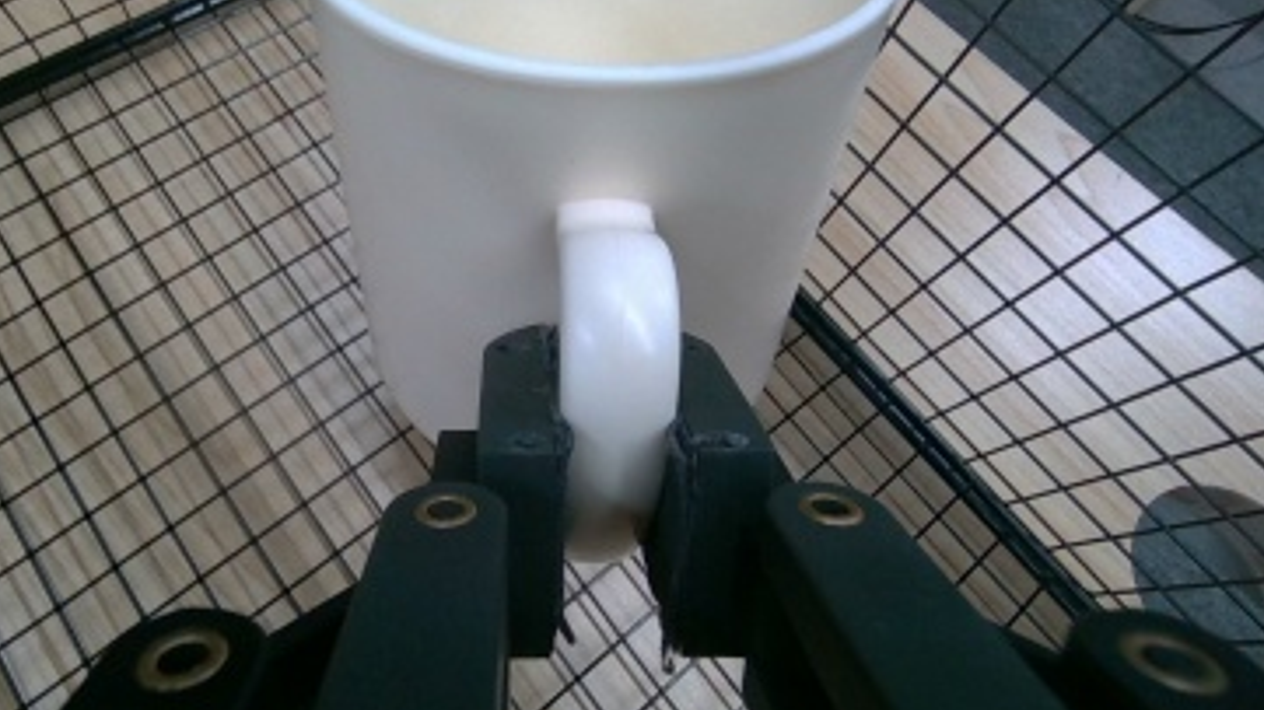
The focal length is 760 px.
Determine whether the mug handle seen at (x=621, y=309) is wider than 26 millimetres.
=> no
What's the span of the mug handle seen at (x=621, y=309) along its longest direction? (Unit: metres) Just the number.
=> 0.041
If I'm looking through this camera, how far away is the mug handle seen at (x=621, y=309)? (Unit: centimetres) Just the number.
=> 7.8
